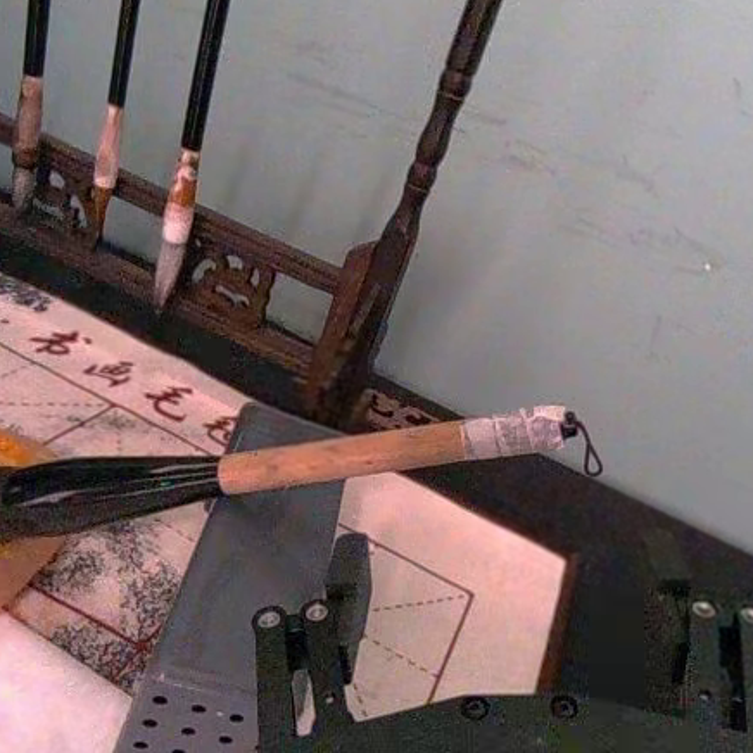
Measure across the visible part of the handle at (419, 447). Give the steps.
Physical size ~ 11.3 cm
Edge pixels: (218, 479), (568, 425)
Apparent size = sqrt((568 - 218)**2 + (479 - 425)**2) = 354 px
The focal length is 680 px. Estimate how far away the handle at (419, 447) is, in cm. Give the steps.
Distance from the camera = focal length * physical size / apparent size = 680 * 11.3 / 354 = 21.7 cm
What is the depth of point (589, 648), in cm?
31.4
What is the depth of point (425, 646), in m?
0.282
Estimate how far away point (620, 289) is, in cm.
40.1
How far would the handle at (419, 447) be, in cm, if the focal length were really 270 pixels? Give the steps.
Distance from the camera = focal length * physical size / apparent size = 270 * 11.3 / 354 = 8.6 cm
